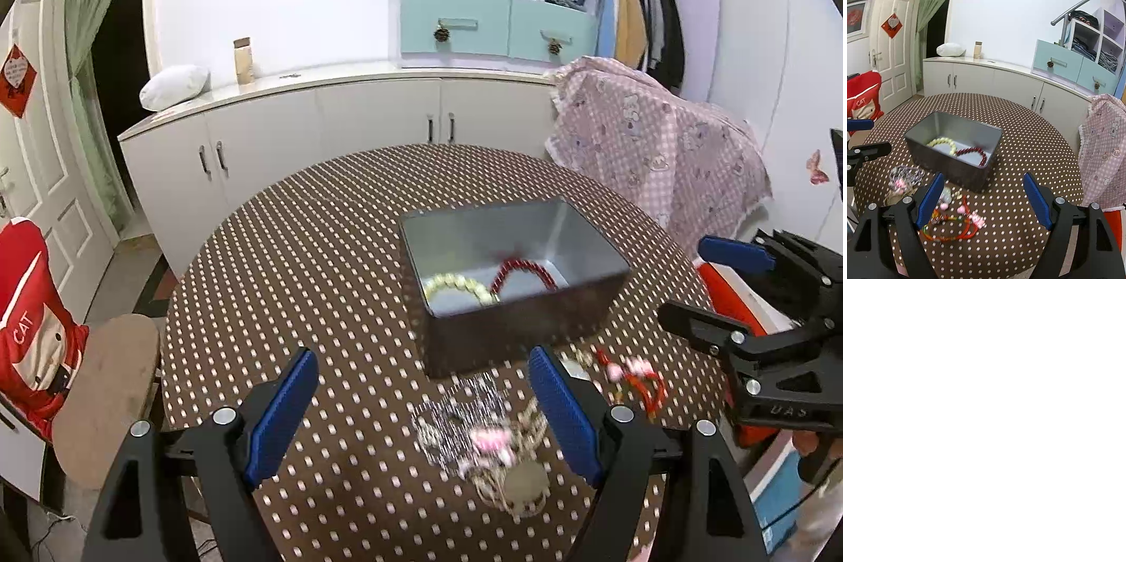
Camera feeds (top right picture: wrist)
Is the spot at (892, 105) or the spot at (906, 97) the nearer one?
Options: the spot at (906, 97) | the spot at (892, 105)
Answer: the spot at (892, 105)
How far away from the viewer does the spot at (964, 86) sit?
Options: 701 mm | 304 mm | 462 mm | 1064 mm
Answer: 1064 mm
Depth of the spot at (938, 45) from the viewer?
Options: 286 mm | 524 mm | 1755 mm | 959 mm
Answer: 1755 mm
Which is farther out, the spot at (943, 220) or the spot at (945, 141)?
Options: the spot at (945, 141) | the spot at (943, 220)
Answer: the spot at (945, 141)
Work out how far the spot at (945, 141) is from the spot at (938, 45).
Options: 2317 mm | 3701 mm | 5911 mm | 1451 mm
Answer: 2317 mm
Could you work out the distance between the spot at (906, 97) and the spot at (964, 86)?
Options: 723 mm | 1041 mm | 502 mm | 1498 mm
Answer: 1498 mm
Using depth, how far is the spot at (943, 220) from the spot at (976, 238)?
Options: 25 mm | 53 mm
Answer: 53 mm
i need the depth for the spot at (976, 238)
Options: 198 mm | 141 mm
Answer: 141 mm
